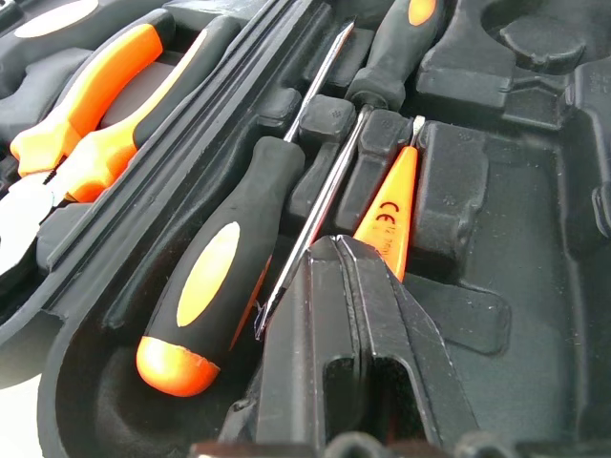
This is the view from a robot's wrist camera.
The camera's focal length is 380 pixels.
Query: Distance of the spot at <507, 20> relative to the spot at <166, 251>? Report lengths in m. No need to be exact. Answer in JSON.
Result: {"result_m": 0.19}
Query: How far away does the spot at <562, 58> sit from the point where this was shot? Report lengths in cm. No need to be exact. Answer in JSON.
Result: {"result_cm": 16}
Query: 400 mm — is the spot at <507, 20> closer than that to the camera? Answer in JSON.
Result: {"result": true}
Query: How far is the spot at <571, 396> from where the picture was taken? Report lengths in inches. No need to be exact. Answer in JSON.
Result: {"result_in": 4}
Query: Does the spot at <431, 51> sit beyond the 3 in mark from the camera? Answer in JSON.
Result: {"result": true}
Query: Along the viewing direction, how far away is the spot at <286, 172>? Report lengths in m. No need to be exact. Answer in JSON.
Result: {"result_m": 0.12}
